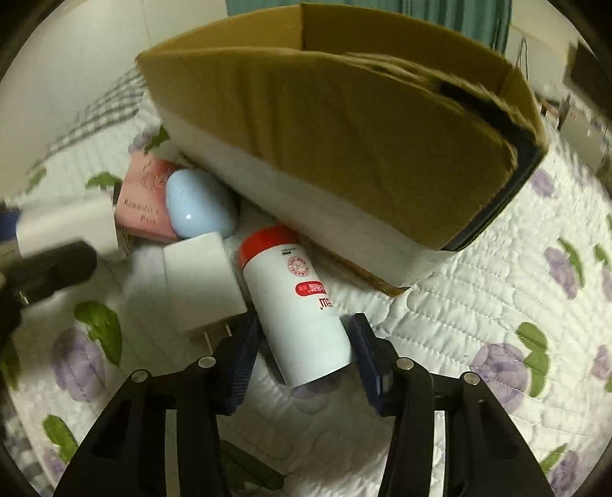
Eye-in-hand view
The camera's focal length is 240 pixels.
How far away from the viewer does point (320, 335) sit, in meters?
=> Maybe 0.092 meters.
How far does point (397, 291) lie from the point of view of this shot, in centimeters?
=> About 11.5 centimeters from the camera.
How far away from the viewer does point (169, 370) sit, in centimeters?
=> Around 10.0 centimeters.
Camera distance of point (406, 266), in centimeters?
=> Estimated at 8.6 centimeters.
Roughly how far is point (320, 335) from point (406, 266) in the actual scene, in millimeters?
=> That's roughly 44 millimeters.
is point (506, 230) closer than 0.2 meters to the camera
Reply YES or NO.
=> YES
